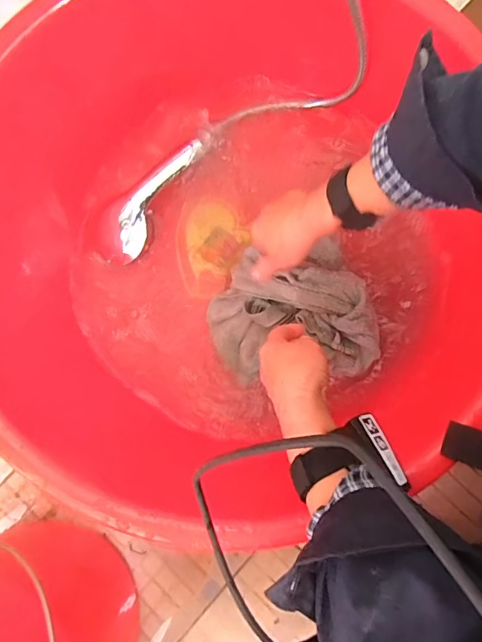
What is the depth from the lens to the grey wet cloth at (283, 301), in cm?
54.9
